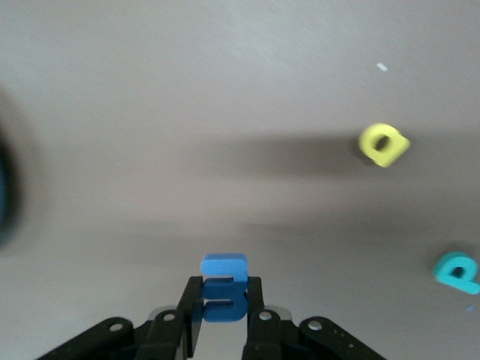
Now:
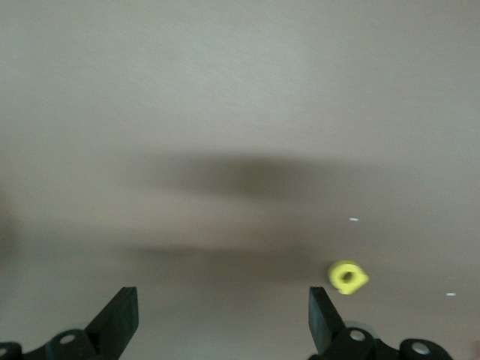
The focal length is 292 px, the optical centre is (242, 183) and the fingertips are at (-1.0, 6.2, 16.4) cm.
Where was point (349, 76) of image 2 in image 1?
out of view
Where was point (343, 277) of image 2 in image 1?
[375, 144]
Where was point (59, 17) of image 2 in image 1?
out of view
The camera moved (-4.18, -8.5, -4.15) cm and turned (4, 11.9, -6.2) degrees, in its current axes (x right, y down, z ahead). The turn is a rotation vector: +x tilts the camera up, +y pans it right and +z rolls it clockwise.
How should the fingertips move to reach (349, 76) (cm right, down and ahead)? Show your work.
Same point in image 1: out of view, so can't triangulate
Estimated depth ≈ 21.3 cm
Right of the camera = (x - centre x) · depth / focal length = (349 - 242) · 21.3 / 292 = 7.8 cm
Down from the camera = (y - centre y) · depth / focal length = (76 - 183) · 21.3 / 292 = -7.8 cm
From the fingertips = (right, down, depth) - fingertips = (7.8, -7.8, 21.3) - (-1.0, 6.2, 16.4) = (8.8, -14.0, 4.9) cm
Between the fingers? no
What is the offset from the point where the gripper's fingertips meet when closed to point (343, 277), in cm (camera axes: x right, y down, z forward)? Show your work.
Same point in image 1: (375, 144)
Lens distortion: small
Without the rotation = (375, 144) rotated by (-4, -11.9, 6.2) degrees = (309, 177)
Disparity in y = 177 - 277 = -100 px
Pixels from centre = 177 - 183 = -6 px
Depth = (focal length · move down - pixels from centre · move ahead) / disparity = (292 · (-8.5) - (-6) · (-4.15)) / (-100) = (-2482 - 24.9) / (-100) = -2506.9 / (-100) = 25.1 cm
Right of the camera = (x - centre x) · depth / focal length = (343 - 242) · 25.1 / 292 = 8.7 cm
Down from the camera = (y - centre y) · depth / focal length = (277 - 183) · 25.1 / 292 = 8.1 cm
From the fingertips = (right, down, depth) - fingertips = (8.7, 8.1, 25.1) - (-1.0, 6.2, 16.4) = (9.7, 1.9, 8.7) cm
Between the fingers? no
